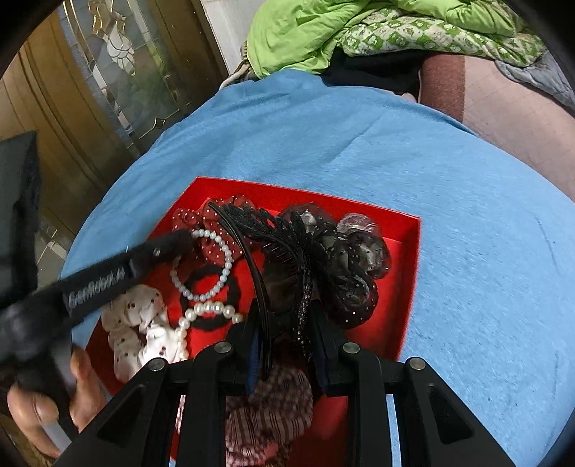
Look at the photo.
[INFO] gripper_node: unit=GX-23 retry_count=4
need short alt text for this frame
Gripper over a box of hair accessories
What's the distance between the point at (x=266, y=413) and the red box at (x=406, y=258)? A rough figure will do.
~0.15 m
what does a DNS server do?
It translates domain names into IP addresses.
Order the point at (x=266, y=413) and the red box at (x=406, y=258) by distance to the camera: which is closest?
the point at (x=266, y=413)
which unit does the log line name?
GX-23
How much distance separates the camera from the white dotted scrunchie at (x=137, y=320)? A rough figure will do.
~0.15 m
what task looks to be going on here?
The gripper seems to be picking up or placing a black hair accessory at an open box.
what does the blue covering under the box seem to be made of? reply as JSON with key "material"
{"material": "fabric"}
